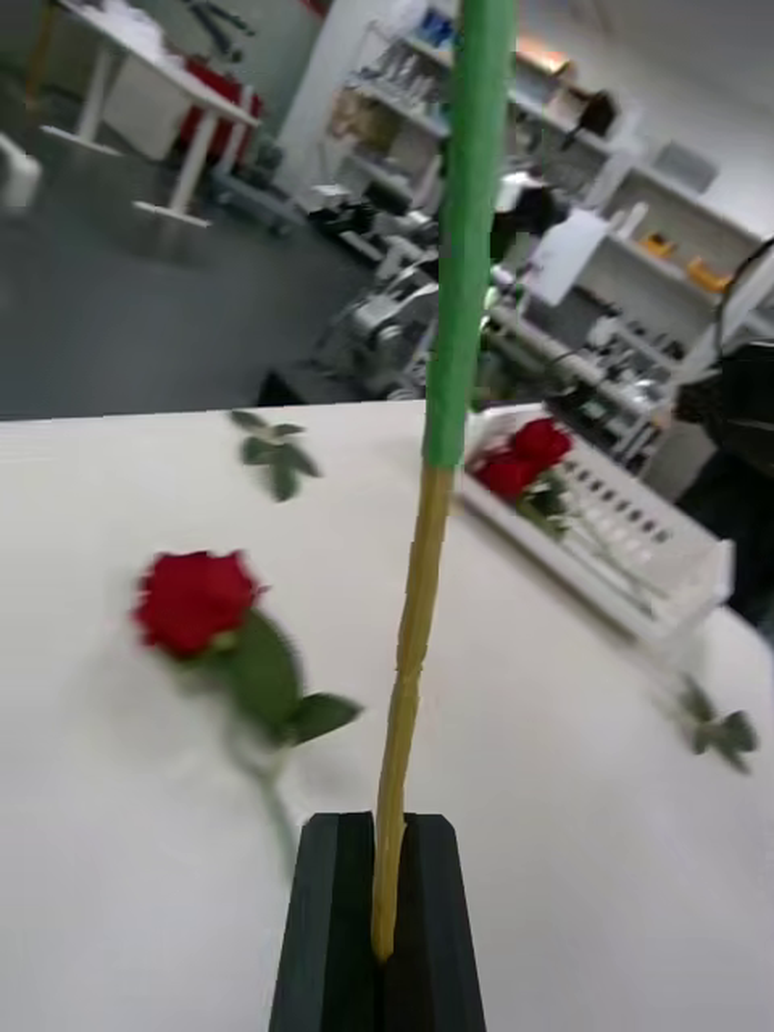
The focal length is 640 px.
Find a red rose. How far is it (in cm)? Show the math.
Position in the image: (184, 607)
Opposite edges: (143, 629), (241, 562)
Span in pixels = √((241 - 143)² + (629 - 562)²) = 119 px
Physical span ≈ 7.1 cm
Depth = focal length × physical span / span in pixels = 640 × 7.1 / 119 = 38.2 cm
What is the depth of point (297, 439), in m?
0.76
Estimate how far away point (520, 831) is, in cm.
44.1
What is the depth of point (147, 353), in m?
2.54
